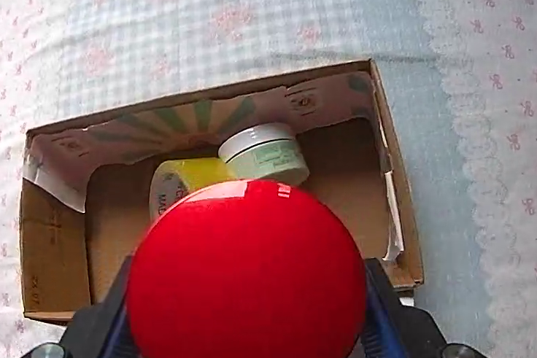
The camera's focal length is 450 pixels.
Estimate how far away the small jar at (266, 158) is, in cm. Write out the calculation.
Real size ≈ 5.7 cm
Edges: (232, 172), (299, 146)
Apparent size = √((299 - 232)² + (172 - 146)²) = 72 px
Depth = focal length · real size / apparent size = 450 · 5.7 / 72 = 35.6 cm
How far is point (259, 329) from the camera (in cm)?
8.3
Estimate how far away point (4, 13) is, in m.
0.596
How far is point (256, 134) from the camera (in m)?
0.357
